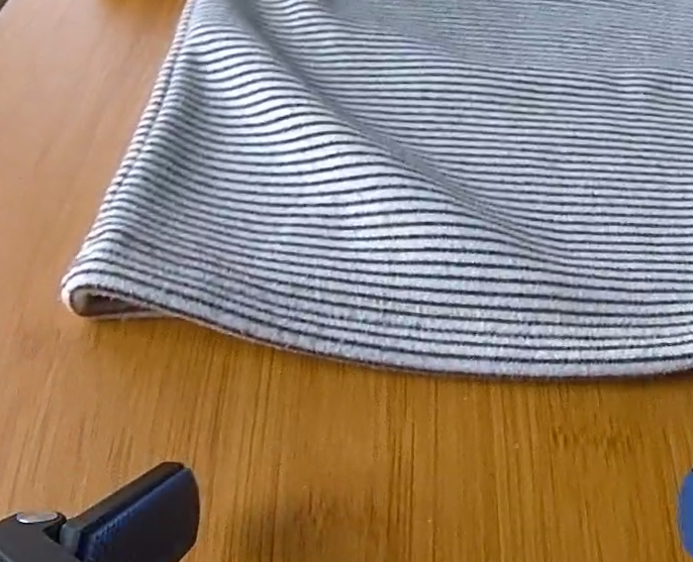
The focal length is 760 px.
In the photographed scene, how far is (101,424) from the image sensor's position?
0.18 meters

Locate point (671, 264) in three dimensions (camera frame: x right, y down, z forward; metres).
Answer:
(0.094, -0.005, 0.206)

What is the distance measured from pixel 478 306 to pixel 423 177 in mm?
44

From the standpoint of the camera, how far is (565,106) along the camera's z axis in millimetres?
252

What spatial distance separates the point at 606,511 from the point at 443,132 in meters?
0.13

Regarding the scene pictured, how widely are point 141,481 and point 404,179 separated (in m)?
0.12

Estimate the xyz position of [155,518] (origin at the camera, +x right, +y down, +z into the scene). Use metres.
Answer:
(-0.033, 0.040, 0.123)

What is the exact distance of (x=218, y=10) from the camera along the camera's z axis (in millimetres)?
267

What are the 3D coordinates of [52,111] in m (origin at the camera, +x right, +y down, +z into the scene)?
(-0.109, -0.061, 0.259)

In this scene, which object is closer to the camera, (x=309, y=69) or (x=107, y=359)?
(x=107, y=359)

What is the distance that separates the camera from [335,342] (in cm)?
18.8

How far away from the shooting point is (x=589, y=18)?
11.41 inches

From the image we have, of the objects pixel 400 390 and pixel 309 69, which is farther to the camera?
pixel 309 69

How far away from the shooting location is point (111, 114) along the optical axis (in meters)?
0.26

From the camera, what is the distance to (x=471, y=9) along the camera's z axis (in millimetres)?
291

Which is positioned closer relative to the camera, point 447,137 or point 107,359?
point 107,359

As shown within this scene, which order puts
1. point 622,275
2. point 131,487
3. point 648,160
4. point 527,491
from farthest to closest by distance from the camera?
point 648,160 → point 622,275 → point 527,491 → point 131,487

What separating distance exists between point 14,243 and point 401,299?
120 millimetres

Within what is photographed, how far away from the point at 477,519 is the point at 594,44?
0.20 meters

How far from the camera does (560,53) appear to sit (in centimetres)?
27.2

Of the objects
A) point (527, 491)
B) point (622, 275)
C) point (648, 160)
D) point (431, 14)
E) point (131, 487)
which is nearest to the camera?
point (131, 487)

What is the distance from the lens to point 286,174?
0.744 ft

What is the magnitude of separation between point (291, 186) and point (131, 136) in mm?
66
